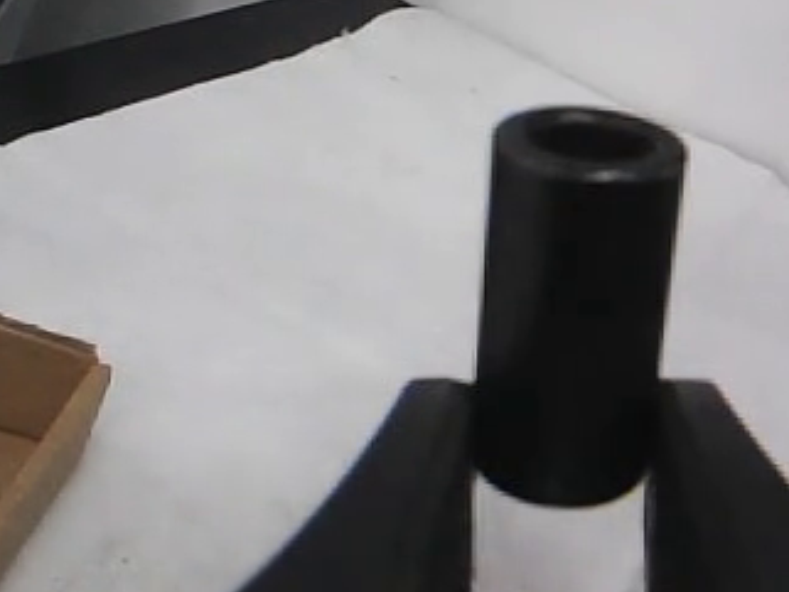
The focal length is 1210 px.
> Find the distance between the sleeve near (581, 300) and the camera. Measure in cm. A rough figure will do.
11 centimeters.
